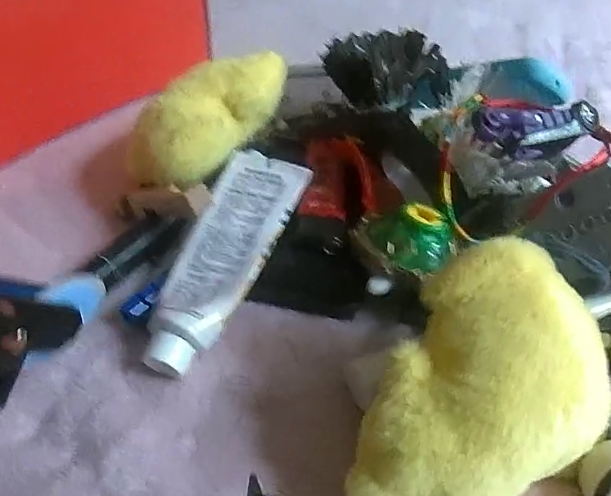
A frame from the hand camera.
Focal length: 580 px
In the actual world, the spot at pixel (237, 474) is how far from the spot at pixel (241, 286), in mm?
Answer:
75 mm
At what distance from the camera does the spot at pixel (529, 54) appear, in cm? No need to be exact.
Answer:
55 cm
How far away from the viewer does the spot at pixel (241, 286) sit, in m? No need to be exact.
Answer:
0.23 m
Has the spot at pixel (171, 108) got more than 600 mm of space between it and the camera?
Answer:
no
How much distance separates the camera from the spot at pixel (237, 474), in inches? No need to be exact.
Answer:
8 in
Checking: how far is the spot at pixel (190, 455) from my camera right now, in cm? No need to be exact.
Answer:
20 cm
